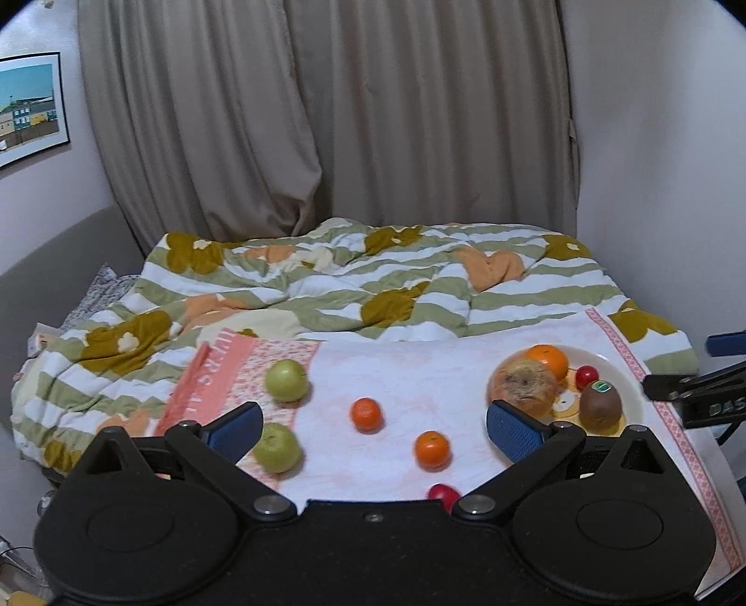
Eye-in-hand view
If a scanner swept across the photo starting from its left edge, which would it reach first, the big round orange near x=555, y=358 or the large orange near x=366, y=415?
Answer: The large orange
If a cursor that belongs on the large orange near x=366, y=415 sat on the big round orange near x=555, y=358 instead, which way would it be off, right or left?
Answer: Right
